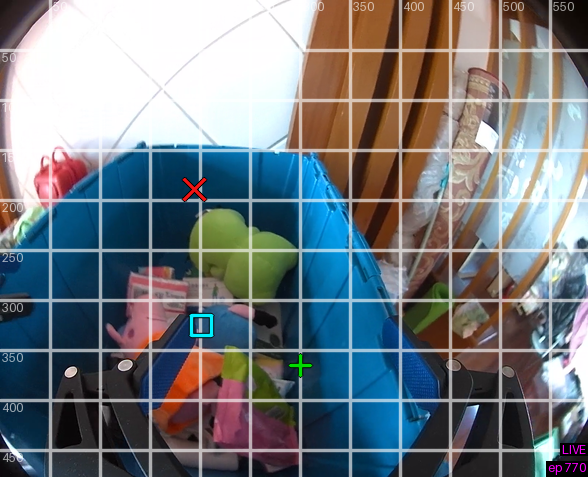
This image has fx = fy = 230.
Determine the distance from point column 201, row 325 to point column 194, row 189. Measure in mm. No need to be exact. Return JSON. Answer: {"answer_mm": 312}
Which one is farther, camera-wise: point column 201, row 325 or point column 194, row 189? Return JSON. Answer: {"answer": "point column 194, row 189"}
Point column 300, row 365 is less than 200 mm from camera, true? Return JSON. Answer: {"answer": false}
